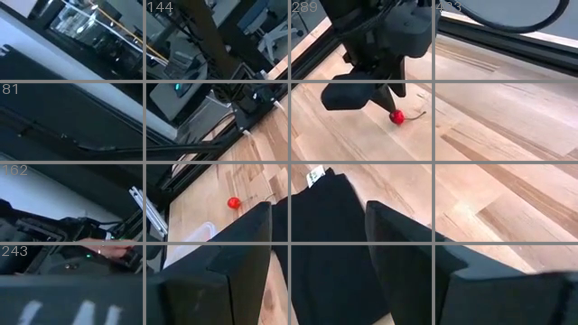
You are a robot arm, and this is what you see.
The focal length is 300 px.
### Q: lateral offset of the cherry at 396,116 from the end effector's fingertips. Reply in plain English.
In the left-right direction, the cherry at 396,116 is displaced from the claw by 144 mm to the right.

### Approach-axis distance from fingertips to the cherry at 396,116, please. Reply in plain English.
Along the gripper's pointing direction, the cherry at 396,116 lies ahead of the fingertips by 350 mm.

